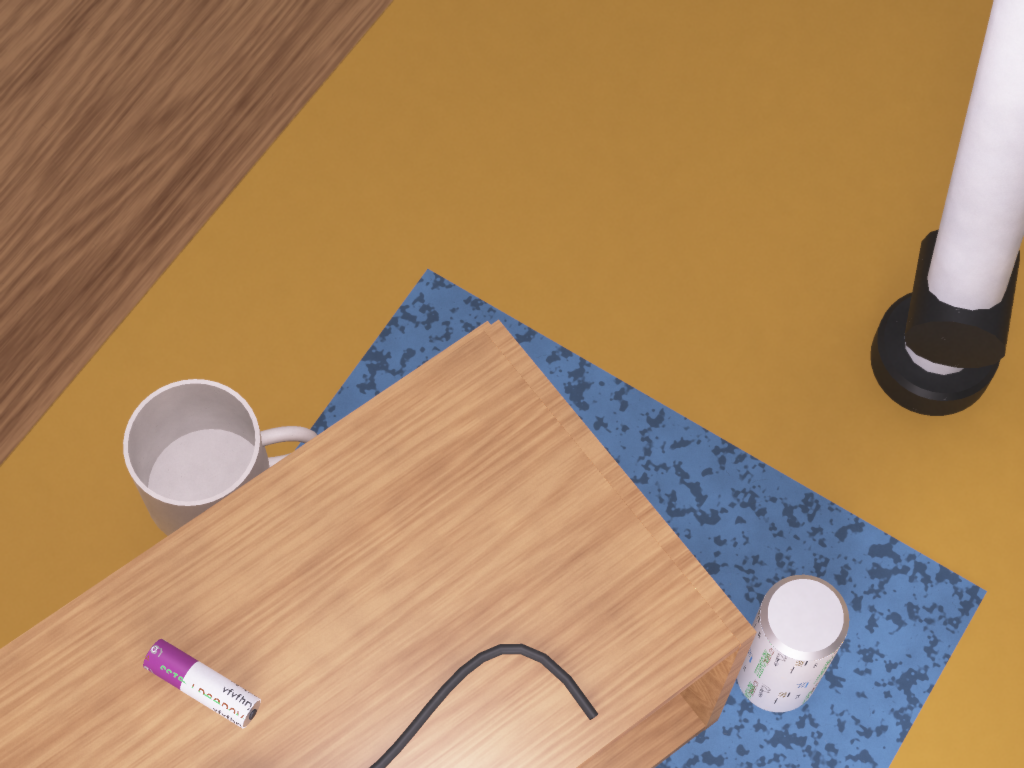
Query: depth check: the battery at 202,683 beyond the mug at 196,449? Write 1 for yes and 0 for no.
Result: 0
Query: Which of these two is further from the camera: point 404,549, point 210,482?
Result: point 210,482
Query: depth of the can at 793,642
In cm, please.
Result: 113.9
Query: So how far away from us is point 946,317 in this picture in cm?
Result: 122.6
